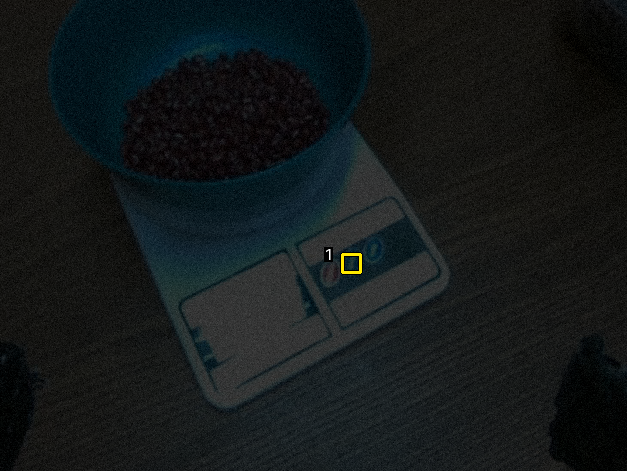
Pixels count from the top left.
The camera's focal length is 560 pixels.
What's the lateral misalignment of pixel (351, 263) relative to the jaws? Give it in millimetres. Right by 27 mm.
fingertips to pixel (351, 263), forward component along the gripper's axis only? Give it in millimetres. ~196 mm.
